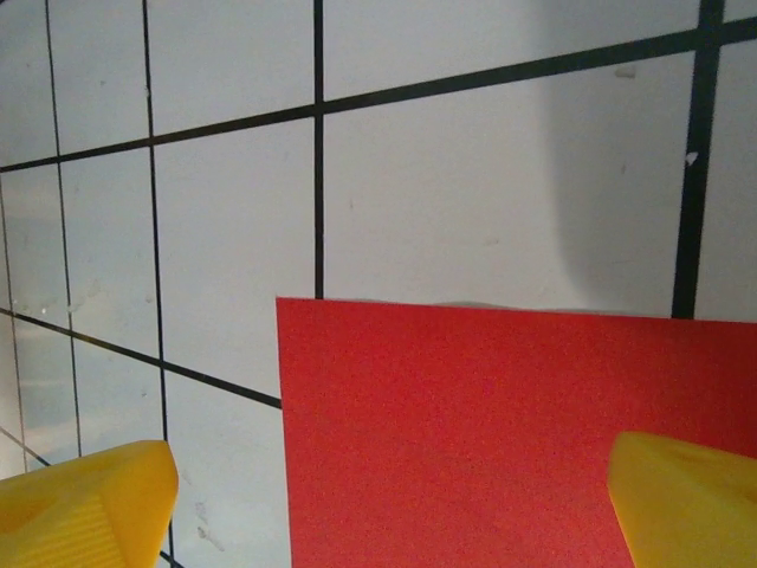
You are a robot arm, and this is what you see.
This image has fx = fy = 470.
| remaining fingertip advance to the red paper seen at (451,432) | 0.029m. |
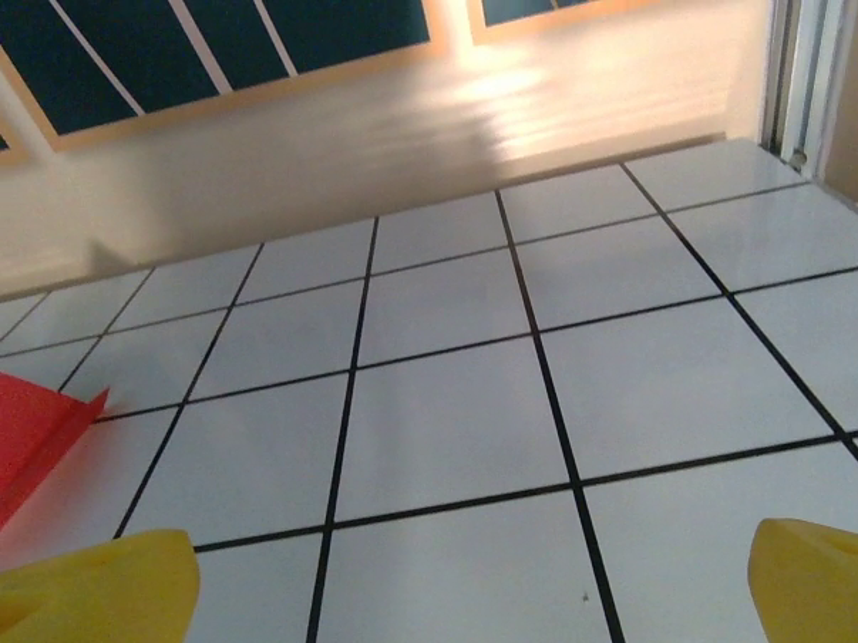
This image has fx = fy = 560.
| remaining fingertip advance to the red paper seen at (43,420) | 0.178m. |
